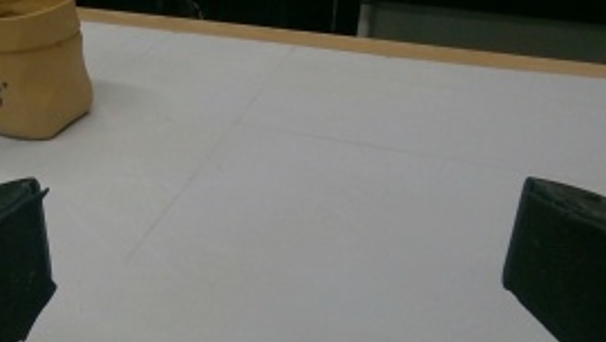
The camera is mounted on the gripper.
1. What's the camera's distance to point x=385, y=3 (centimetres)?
About 168 centimetres.
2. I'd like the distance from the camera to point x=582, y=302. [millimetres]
About 80 millimetres.
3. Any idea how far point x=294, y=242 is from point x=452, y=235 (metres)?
About 0.07 metres.
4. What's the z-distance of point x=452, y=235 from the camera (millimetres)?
About 238 millimetres.
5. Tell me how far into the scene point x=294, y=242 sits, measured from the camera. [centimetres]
About 23 centimetres.
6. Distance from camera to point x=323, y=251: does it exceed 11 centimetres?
Yes.
